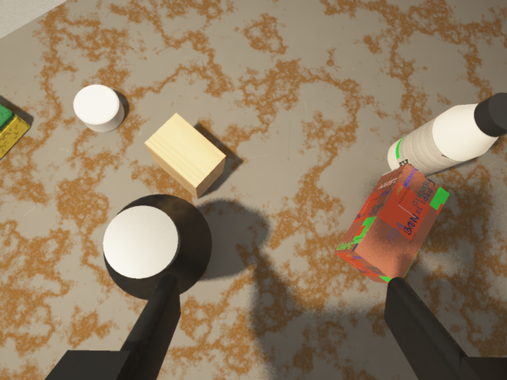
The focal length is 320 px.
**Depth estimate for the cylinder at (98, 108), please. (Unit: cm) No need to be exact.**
Approximately 29 centimeters.

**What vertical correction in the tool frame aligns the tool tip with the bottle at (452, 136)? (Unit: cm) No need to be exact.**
6 centimeters up.

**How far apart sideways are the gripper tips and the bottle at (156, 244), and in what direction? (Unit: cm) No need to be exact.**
5 centimeters left.

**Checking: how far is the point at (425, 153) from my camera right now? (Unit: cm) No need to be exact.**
Approximately 29 centimeters.

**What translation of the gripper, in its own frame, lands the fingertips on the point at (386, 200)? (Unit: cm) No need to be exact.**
10 centimeters right, 0 centimeters up, 15 centimeters forward.

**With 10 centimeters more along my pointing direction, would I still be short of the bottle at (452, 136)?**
Yes.

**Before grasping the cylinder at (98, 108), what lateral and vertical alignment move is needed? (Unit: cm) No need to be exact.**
16 centimeters left, 8 centimeters up.

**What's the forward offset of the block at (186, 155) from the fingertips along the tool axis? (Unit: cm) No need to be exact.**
Approximately 13 centimeters.

